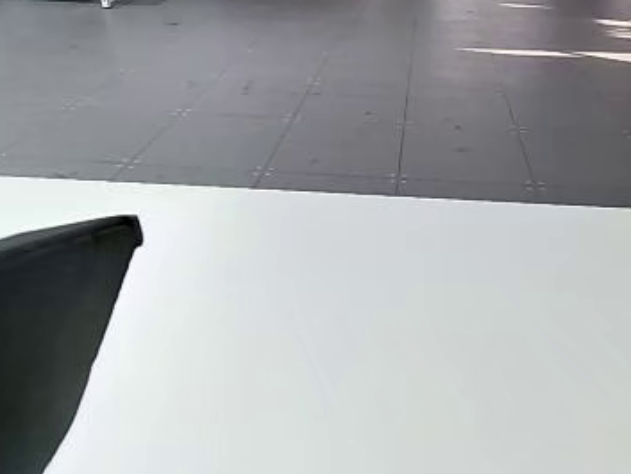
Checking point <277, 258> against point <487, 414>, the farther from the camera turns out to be point <277, 258>.
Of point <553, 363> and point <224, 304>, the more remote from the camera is point <224, 304>.
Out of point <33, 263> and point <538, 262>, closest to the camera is point <33, 263>.
